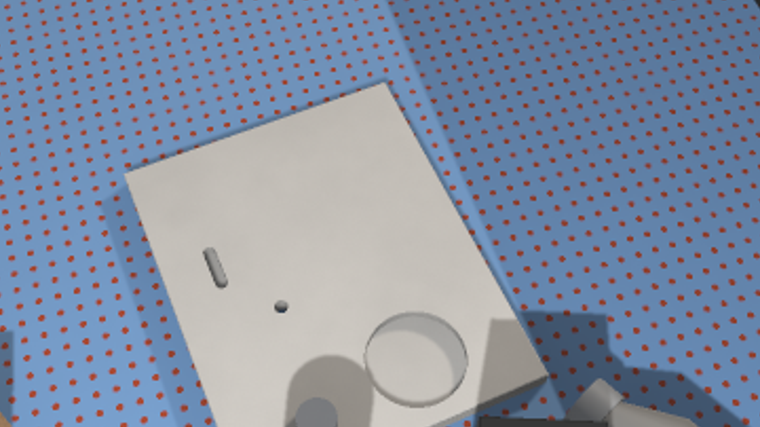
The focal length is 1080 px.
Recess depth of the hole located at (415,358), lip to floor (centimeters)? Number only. 0.6
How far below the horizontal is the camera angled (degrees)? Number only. 59
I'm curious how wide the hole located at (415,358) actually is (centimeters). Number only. 4.8
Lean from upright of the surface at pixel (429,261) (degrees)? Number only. 90
